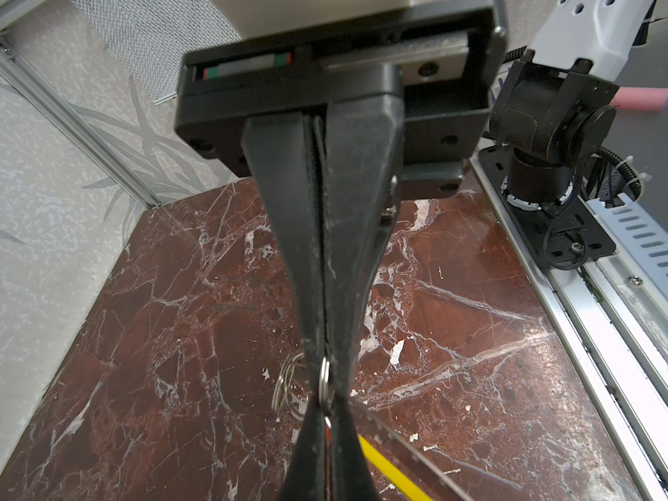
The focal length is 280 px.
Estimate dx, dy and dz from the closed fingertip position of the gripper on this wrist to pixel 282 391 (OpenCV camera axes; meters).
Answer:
(-0.056, 0.097, 0.219)

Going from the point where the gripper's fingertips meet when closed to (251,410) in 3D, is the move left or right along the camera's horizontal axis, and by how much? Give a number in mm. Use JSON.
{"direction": "left", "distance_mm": 92}

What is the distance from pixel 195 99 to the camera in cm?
8.5

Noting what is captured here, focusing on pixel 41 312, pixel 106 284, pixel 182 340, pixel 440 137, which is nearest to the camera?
pixel 440 137

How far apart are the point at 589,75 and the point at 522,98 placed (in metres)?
0.046

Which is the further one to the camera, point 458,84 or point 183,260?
point 183,260

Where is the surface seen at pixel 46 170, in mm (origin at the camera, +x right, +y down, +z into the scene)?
(-561, -145, 538)

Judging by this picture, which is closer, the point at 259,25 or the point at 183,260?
the point at 259,25

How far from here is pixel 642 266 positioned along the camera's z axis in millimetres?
276

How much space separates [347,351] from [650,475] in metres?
0.280

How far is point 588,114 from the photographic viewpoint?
0.794 ft

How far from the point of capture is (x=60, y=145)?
568 millimetres

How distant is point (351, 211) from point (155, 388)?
42.9cm

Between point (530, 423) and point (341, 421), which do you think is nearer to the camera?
point (341, 421)

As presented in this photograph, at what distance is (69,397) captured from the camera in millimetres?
417

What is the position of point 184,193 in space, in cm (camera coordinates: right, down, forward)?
(-39.9, -14.2, 74.2)

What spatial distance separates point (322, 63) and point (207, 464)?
369 millimetres

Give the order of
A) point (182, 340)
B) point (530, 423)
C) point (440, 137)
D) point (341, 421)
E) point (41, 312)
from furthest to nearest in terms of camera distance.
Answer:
point (41, 312), point (182, 340), point (530, 423), point (440, 137), point (341, 421)

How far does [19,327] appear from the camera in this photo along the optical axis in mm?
455

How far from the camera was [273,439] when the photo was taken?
0.294 meters

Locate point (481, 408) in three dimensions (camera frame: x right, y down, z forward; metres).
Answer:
(0.132, 0.133, 0.254)

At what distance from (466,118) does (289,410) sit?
0.310 meters

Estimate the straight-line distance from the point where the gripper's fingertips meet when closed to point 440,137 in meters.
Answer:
0.096

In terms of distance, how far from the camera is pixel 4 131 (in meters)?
0.488

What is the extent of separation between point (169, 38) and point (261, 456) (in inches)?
24.04

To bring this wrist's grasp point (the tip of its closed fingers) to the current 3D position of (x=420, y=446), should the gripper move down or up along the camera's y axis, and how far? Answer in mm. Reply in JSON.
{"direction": "down", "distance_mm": 113}

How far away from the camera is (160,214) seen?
646 mm
